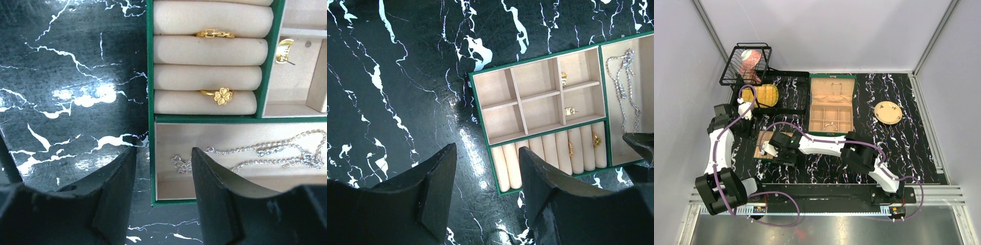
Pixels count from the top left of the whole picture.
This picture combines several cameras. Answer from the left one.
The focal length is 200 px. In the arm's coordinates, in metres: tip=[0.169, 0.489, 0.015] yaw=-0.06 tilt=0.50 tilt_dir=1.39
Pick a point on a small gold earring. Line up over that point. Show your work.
Small gold earring: at (283, 51)
Going straight down, the gripper lands at: (163, 149)
Error right in the picture ≈ 0.076 m
Error up in the picture ≈ 0.070 m
Picture right, in the arm's axes = (cos(yaw), sin(yaw)) = (cos(-0.06), sin(-0.06)) = (0.998, -0.060)
Picture up, in the arm's axes = (-sin(yaw), cos(yaw)) = (0.060, 0.998)
Move = error right * picture right + error up * picture up = 0.076 * (0.998, -0.060) + 0.070 * (0.060, 0.998) = (0.080, 0.065) m
Goal = tip + move = (0.169, 0.489) + (0.080, 0.065) = (0.249, 0.554) m
Distance to move = sqrt(0.080^2 + 0.065^2) = 0.103 m
Lined up before the move (within 0.02 m)? 0.103 >= 0.02, so no
